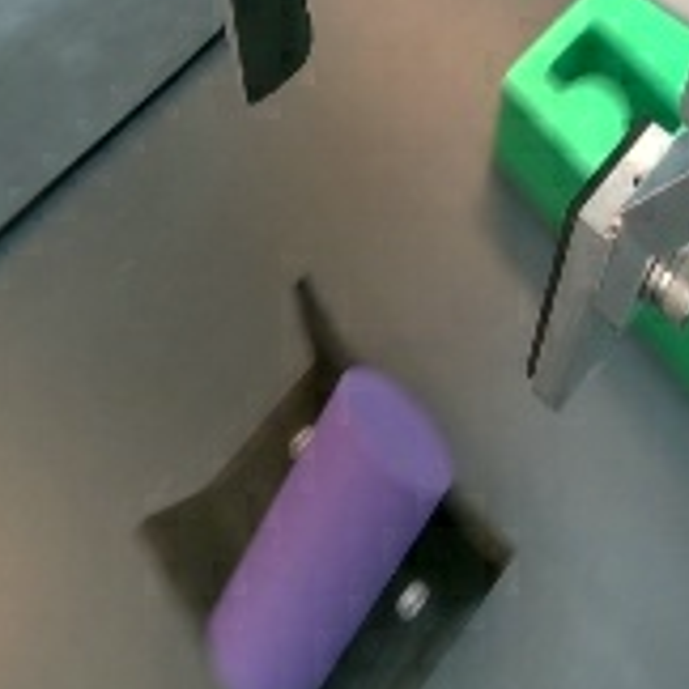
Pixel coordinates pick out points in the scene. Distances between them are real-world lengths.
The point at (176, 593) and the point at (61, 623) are 0.077 meters apart.
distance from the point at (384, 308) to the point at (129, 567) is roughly 0.161 meters
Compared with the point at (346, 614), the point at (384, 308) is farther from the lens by 0.108 meters.
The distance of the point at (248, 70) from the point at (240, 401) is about 0.215 meters.
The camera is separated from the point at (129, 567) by 0.327 meters.
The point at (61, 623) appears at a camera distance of 0.323 meters.
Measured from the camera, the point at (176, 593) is 0.285 meters away.
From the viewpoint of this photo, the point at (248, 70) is 0.145 meters away.
